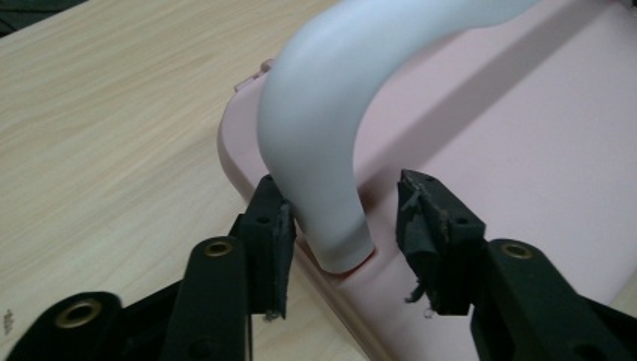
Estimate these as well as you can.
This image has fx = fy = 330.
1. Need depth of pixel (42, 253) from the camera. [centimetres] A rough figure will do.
24
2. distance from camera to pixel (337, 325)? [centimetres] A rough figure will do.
24
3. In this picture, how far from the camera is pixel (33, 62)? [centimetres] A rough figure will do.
28
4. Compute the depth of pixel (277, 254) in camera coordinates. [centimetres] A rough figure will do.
7
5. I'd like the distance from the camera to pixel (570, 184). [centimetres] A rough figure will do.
14
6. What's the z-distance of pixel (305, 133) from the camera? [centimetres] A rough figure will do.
7
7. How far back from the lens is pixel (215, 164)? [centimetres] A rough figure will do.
27
